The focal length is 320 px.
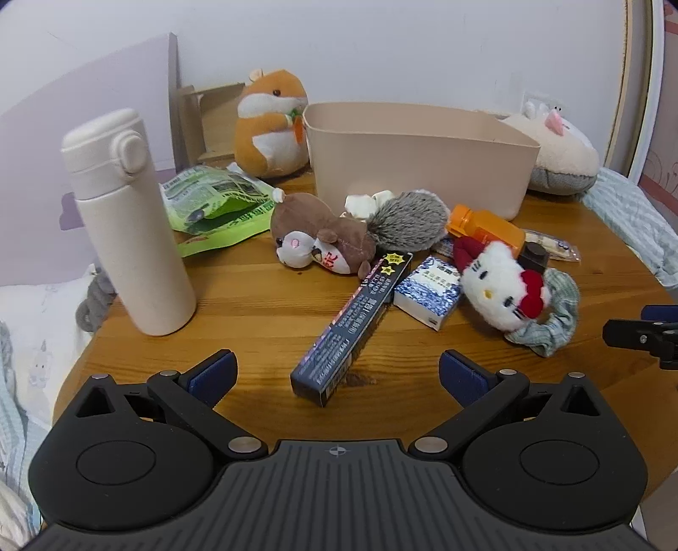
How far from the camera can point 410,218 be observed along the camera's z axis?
0.279 m

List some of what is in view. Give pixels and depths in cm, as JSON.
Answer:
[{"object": "brown squirrel plush", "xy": [339, 242], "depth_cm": 27.6}, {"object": "tall cream flask", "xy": [127, 221], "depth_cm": 17.4}, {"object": "small blue-white box", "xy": [428, 290], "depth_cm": 25.5}, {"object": "round wooden table", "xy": [263, 314], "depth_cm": 26.6}, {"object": "green packet", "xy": [212, 208], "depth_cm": 34.8}, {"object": "beige plastic container", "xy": [418, 163], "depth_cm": 30.6}]

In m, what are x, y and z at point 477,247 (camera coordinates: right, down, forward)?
(0.129, -0.027, 0.272)

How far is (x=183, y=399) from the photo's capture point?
0.078 m

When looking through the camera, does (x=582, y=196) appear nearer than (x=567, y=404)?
No

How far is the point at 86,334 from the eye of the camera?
0.554 meters

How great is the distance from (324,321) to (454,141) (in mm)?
222

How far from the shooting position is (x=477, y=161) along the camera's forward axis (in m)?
0.307

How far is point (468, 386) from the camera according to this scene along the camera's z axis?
10.8 cm

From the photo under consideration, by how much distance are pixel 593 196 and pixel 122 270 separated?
0.783 meters

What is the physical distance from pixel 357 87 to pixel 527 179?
0.417m

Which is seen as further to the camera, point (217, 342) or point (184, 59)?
point (184, 59)

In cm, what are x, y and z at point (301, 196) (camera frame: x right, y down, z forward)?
(-3.4, -7.5, 28.8)

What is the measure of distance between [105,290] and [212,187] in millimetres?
396

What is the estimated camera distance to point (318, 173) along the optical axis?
32.7cm

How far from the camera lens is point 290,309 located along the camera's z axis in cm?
27.1

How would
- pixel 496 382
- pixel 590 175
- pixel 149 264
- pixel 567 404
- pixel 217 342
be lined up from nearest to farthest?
pixel 567 404 < pixel 496 382 < pixel 149 264 < pixel 217 342 < pixel 590 175

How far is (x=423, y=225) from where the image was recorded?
0.280m
